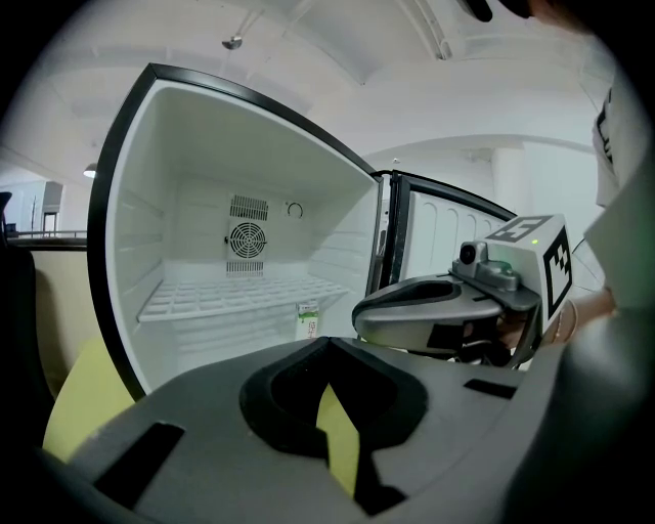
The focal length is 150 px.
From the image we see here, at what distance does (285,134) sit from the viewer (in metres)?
0.16

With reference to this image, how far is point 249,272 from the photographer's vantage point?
344 millimetres

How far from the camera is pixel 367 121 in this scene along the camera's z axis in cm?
171.7

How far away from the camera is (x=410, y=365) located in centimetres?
6.1

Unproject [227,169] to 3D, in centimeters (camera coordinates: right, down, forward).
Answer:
(-19.7, -17.9, 24.4)

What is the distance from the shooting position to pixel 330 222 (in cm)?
38.2

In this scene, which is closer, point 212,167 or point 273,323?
point 212,167

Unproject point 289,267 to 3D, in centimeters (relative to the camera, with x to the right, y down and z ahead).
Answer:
(-10.9, 1.9, 41.7)

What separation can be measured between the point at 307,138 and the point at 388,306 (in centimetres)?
21.7

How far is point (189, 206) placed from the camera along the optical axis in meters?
0.23

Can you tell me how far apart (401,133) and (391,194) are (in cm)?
203.1

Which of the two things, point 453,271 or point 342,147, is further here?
point 342,147

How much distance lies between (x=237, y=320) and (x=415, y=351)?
368 millimetres

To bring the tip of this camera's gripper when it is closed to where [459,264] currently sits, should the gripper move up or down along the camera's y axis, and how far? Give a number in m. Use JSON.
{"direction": "up", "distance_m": 0.049}

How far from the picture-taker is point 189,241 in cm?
24.5

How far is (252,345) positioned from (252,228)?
286 millimetres

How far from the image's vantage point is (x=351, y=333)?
0.34 m

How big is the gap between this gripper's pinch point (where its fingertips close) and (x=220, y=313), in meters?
0.15

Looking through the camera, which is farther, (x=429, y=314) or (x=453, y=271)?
(x=453, y=271)

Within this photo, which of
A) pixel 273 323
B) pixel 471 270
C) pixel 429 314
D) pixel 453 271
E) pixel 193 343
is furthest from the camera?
pixel 273 323

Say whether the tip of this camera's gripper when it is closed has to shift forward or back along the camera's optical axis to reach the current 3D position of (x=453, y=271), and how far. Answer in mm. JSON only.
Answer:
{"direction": "forward", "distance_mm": 32}

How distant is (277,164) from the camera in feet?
0.77

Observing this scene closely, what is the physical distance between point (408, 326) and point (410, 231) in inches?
9.71

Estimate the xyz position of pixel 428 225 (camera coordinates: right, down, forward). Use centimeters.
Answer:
(20.5, -7.2, 28.2)

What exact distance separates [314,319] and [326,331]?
7.2cm

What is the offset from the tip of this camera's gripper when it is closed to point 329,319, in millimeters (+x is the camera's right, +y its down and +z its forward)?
(-7, 100, 274)

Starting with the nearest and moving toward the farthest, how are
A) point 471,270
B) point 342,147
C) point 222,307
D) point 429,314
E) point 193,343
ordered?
point 429,314 → point 471,270 → point 222,307 → point 342,147 → point 193,343
